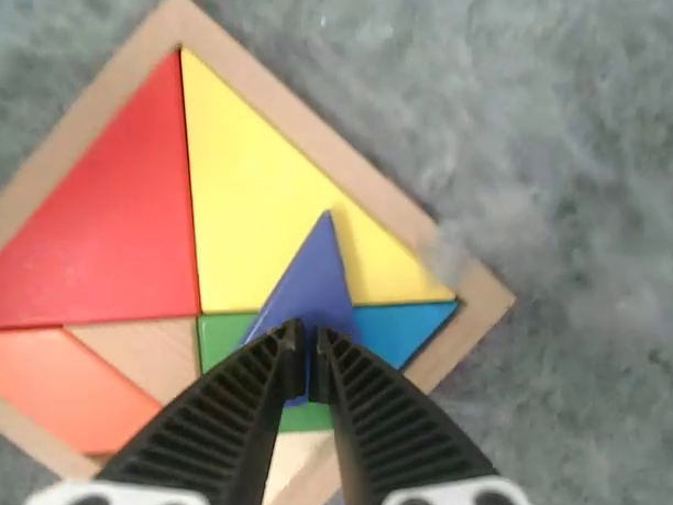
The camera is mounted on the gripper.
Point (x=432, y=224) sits 13.7 cm from the camera.
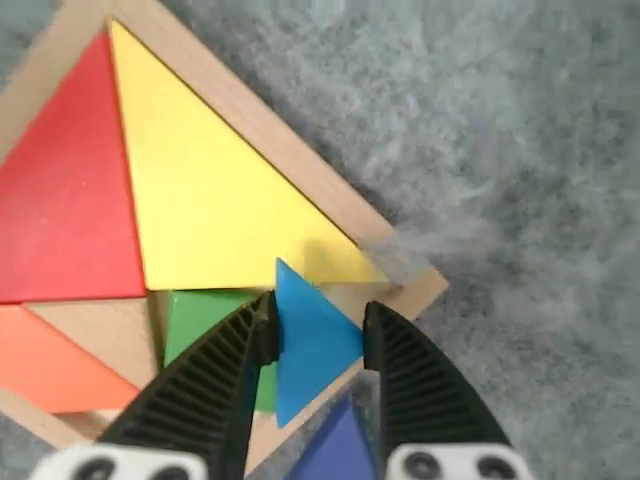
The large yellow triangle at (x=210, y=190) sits 12.2 cm from the camera.
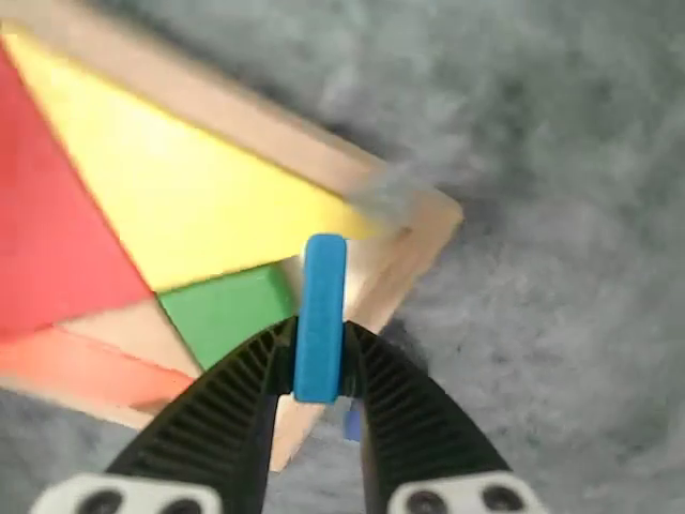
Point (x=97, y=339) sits 14.7 cm from the camera.
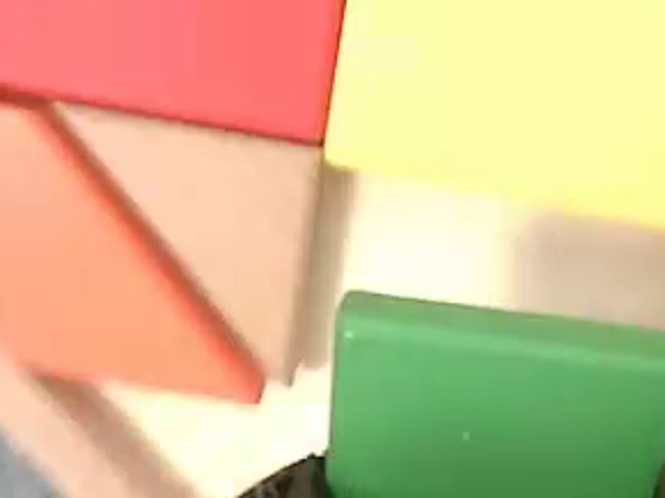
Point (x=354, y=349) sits 11.2 cm from the camera.
